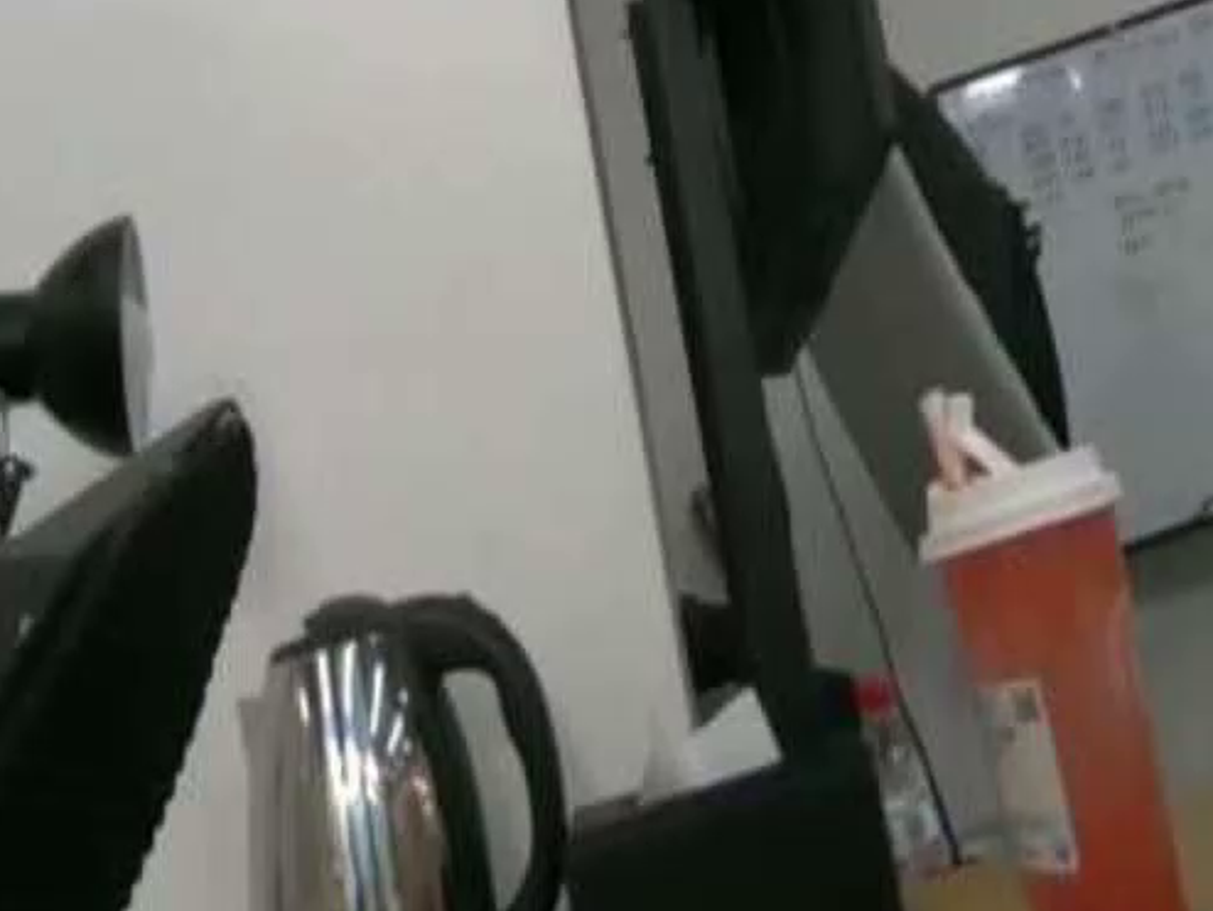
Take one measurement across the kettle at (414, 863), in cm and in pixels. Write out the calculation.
Real size ≈ 19.8 cm
Edges: (253, 873), (562, 855)
Apparent size = √((562 - 253)² + (873 - 855)²) = 310 px
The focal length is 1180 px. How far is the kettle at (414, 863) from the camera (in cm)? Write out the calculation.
Distance = focal length · real size / apparent size = 1180 · 19.8 / 310 = 75.4 cm
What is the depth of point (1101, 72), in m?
2.870
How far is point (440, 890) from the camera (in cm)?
77.2
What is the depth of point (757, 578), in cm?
101.7
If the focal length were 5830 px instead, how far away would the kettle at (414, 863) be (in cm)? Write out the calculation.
Distance = focal length · real size / apparent size = 5830 · 19.8 / 310 = 372.4 cm
